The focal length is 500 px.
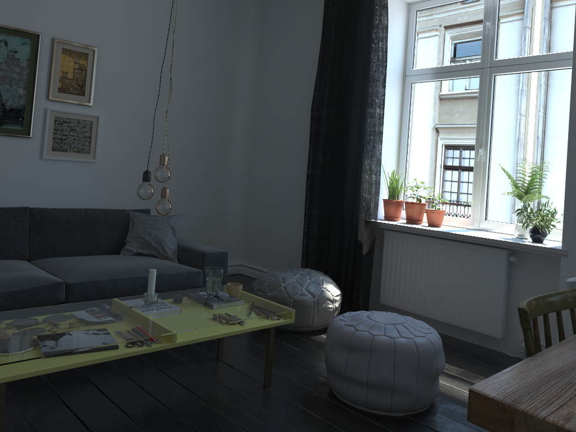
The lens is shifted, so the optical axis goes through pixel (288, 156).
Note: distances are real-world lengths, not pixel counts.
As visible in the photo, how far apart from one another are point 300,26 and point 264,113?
971mm

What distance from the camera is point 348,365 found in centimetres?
239

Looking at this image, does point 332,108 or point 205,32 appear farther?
point 205,32

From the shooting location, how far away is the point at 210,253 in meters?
3.62

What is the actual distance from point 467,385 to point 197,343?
5.24ft

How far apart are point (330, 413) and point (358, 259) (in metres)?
1.78

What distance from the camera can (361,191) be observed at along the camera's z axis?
405 centimetres

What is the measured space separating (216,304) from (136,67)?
291 inches

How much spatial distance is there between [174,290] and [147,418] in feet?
4.22

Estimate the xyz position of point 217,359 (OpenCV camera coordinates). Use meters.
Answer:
(-0.40, 1.17, 2.85)

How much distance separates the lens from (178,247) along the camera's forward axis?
3849 millimetres

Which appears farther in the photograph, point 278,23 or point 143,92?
point 278,23

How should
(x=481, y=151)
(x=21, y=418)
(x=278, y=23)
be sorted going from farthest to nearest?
1. (x=278, y=23)
2. (x=481, y=151)
3. (x=21, y=418)

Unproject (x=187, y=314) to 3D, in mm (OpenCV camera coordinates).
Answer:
(-2122, 3334, 10467)

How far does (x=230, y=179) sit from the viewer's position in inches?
203

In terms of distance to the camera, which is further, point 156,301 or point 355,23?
point 355,23

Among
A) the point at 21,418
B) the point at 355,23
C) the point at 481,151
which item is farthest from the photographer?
the point at 355,23

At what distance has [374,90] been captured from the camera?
4.01 metres

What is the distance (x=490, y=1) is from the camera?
3997 millimetres

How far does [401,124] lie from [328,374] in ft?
8.46

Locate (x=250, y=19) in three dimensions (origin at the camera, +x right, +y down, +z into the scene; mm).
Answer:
(-404, -1464, 5274)

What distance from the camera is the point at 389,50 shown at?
4396mm

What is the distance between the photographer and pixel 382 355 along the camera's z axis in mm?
2324
